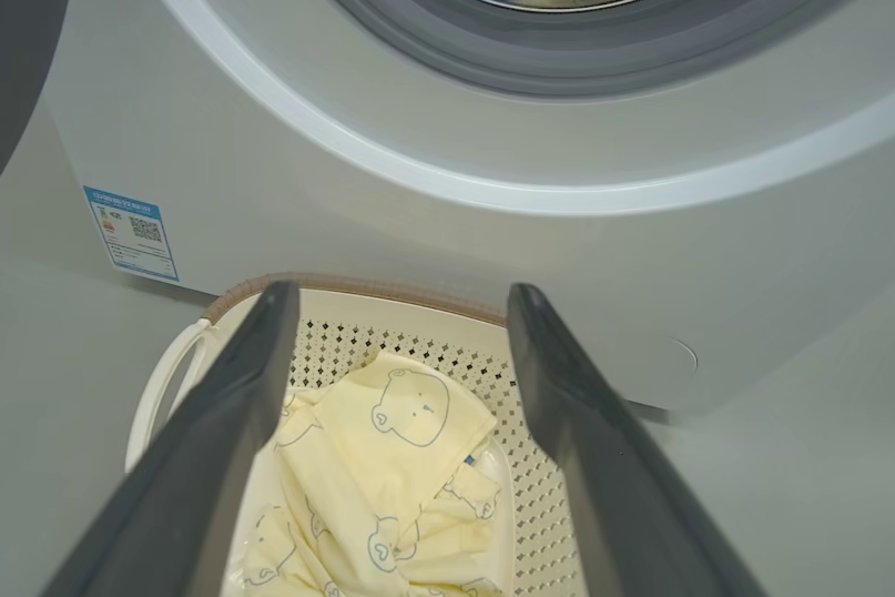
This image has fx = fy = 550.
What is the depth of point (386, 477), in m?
0.435
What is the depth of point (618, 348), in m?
0.461
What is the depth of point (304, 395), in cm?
47.1
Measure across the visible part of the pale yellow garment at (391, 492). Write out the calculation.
Physical size ≈ 17.4 cm
Opposite edges: (284, 491), (498, 493)
Size in the image = √((498 − 284)² + (493 − 491)²) = 214 px
